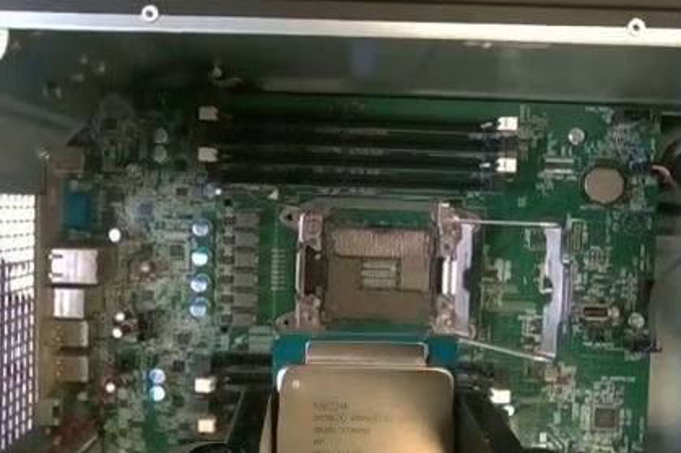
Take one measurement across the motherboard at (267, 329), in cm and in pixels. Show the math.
True size ~ 30.5 cm
Edge pixels: (50, 319), (653, 347)
Size in the image = sqrt((653 - 50)**2 + (347 - 319)**2) = 604 px
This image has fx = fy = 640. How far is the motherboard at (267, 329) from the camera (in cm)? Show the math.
Distance from the camera = focal length * true size / size in the image = 640 * 30.5 / 604 = 32.3 cm
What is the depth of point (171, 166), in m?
0.335
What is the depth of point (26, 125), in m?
0.243
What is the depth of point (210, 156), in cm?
31.6
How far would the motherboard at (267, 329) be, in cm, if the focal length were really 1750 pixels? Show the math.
Distance from the camera = focal length * true size / size in the image = 1750 * 30.5 / 604 = 88.4 cm
